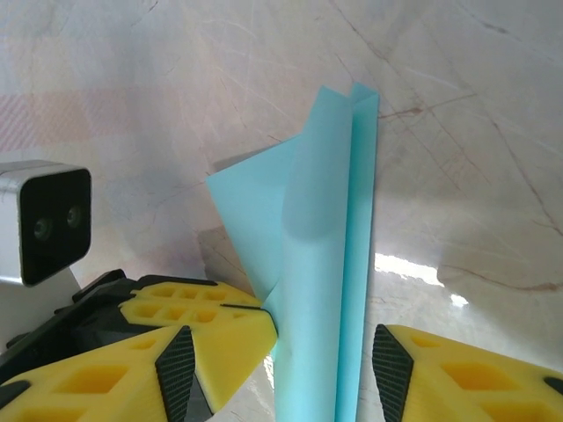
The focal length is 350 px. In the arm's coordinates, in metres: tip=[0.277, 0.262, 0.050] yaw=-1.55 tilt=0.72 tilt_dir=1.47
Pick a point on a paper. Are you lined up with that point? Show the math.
Paper: pixel (325, 255)
Where the gripper would land, going straight down: (340, 295)
Gap right in the image ≈ -0.004 m
Gap up in the image ≈ 0.015 m
Image right, in the arm's axes = (cos(yaw), sin(yaw)) = (cos(-1.55), sin(-1.55)) = (0.021, -1.000)
Image up, in the arm's axes = (-sin(yaw), cos(yaw)) = (1.000, 0.021)
Move = gap right * image right + gap up * image up = -0.004 * (0.021, -1.000) + 0.015 * (1.000, 0.021) = (0.015, 0.004) m
Target = tip + move = (0.277, 0.262) + (0.015, 0.004) = (0.292, 0.266) m
Distance to move = sqrt(0.015^2 + 0.004^2) = 0.016 m
Lined up (within 0.02 m)? 0.016 < 0.02, so yes
